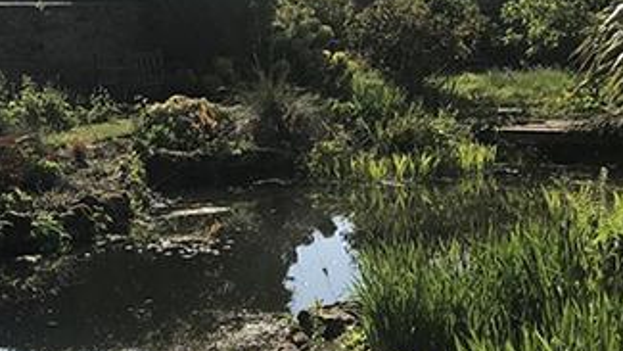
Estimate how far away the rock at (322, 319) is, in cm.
602.7
